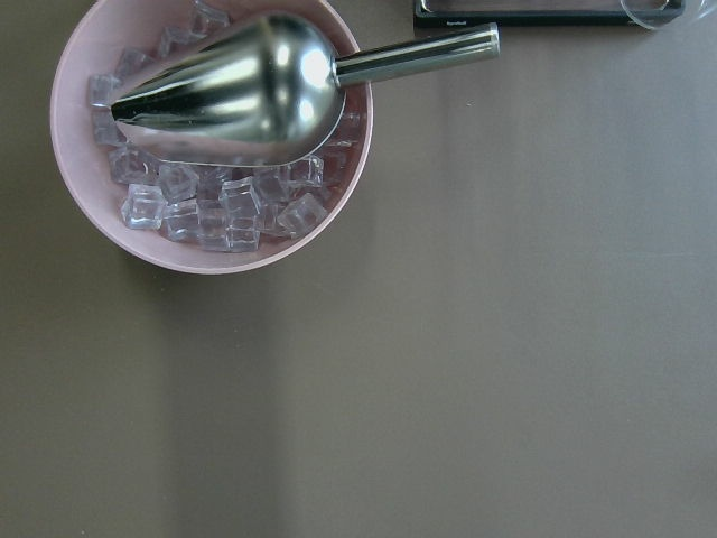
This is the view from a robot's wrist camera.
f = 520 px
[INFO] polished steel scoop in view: Yes
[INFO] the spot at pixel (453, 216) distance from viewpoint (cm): 42
